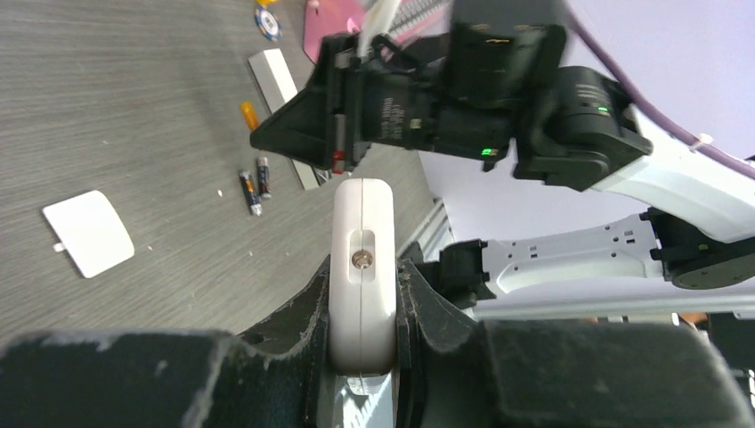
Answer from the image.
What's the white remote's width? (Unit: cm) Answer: 1.6cm, roughly.
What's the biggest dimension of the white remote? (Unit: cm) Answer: Best guess, 5.0cm.
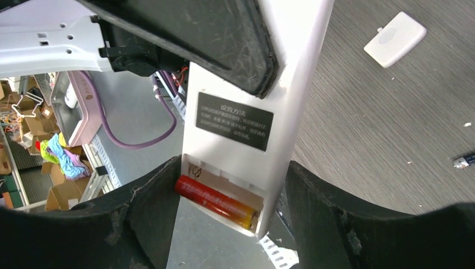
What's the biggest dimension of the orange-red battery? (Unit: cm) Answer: Best guess, 4.2cm.
